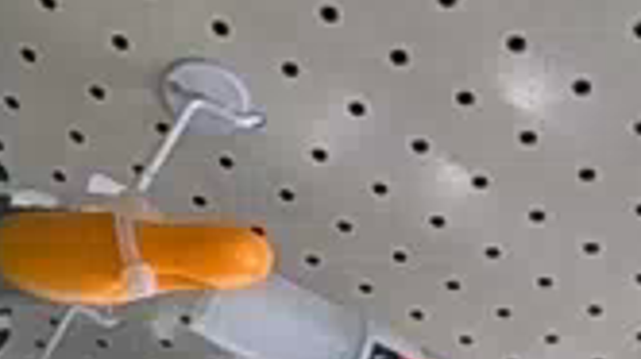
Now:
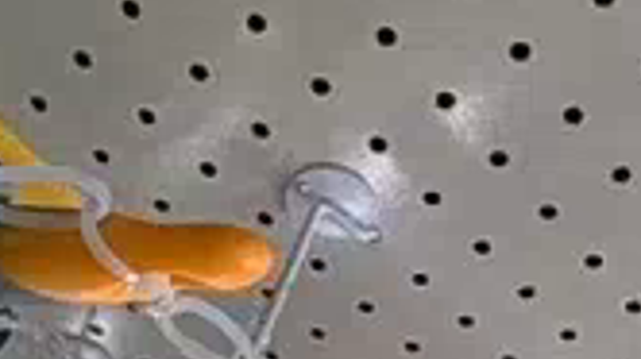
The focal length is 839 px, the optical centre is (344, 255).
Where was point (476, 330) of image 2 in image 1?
[395, 196]
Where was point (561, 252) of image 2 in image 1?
[434, 96]
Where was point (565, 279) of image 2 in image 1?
[451, 124]
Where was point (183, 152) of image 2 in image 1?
[73, 80]
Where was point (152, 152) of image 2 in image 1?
[50, 87]
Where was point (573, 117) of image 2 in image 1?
out of view
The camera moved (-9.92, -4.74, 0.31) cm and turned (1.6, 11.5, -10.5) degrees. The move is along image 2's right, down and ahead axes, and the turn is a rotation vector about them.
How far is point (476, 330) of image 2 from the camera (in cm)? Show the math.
Match in image 1: (395, 196)
Lens distortion: small
Corrected for the turn = (395, 196) rotated by (-1.6, -11.5, 10.5) degrees = (235, 214)
Disparity in x = 235 - 476 = -241 px
Pixels from centre = 235 - 344 = -109 px
Depth = (focal length · move right - pixels from centre · move ahead) / disparity = (839 · (-9.92) - (-109) · 0.31) / (-241) = (-8322.88 - (-33.79)) / (-241) = -8289.09 / (-241) = 34.4 cm
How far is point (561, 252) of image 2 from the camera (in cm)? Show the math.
Match in image 1: (434, 96)
Lens distortion: small
Corrected for the turn = (434, 96) rotated by (-1.6, -11.5, 10.5) degrees = (291, 124)
Disparity in x = 291 - 561 = -270 px
Pixels from centre = 291 - 344 = -53 px
Depth = (focal length · move right - pixels from centre · move ahead) / disparity = (839 · (-9.92) - (-53) · 0.31) / (-270) = (-8322.88 - (-16.43)) / (-270) = -8306.45 / (-270) = 30.8 cm
